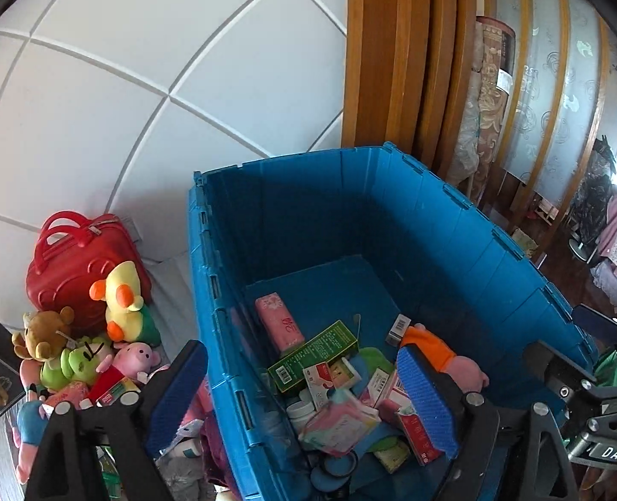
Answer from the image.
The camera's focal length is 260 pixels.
Find the red case. Give the pixel, then the depth in millimetres. <74, 265>, 380 mm
